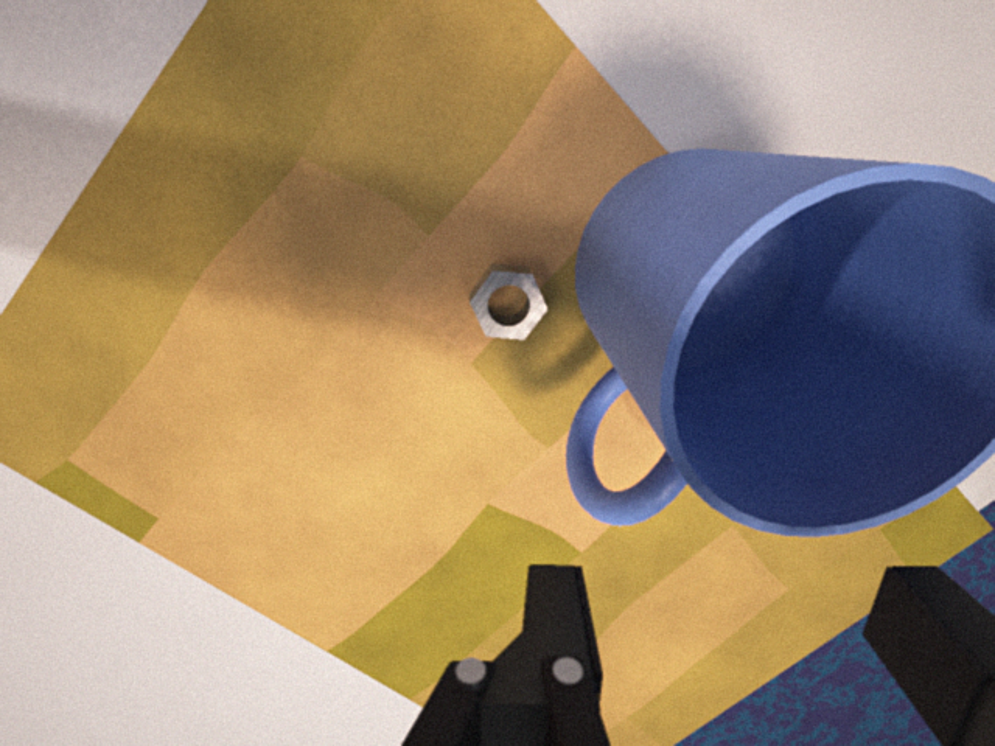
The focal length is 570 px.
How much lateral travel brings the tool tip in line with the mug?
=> Right: 2.5 inches
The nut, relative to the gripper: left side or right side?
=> Left
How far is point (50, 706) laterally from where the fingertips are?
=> Left: 11.2 inches
